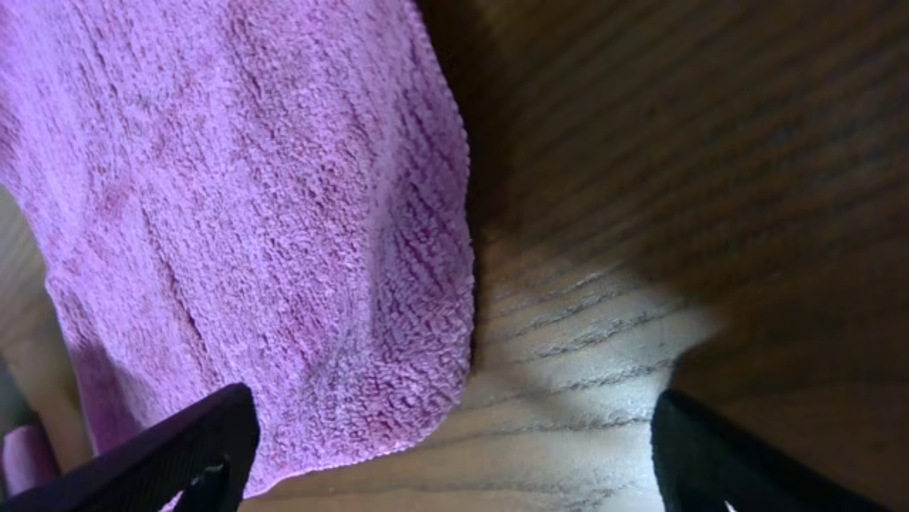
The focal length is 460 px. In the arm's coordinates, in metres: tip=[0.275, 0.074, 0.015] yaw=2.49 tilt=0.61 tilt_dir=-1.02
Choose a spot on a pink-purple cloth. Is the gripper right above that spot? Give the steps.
Pink-purple cloth: pixel (235, 141)
Going straight down, the gripper lands at: (508, 373)
Error right in the picture ≈ -0.107 m
Error up in the picture ≈ 0.058 m
Picture right, in the arm's axes = (cos(yaw), sin(yaw)) = (cos(2.49), sin(2.49)) = (-0.795, 0.606)
Picture up, in the arm's axes = (-sin(yaw), cos(yaw)) = (-0.606, -0.795)
Move = error right × picture right + error up × picture up = -0.107 × (-0.795, 0.606) + 0.058 × (-0.606, -0.795) = (0.050, -0.111) m
Target = tip + move = (0.275, 0.074) + (0.050, -0.111) = (0.325, -0.037) m
Distance to move = √(0.050² + (-0.111)²) = 0.122 m
Lined up (within 0.02 m)? 0.122 ≥ 0.02, so no
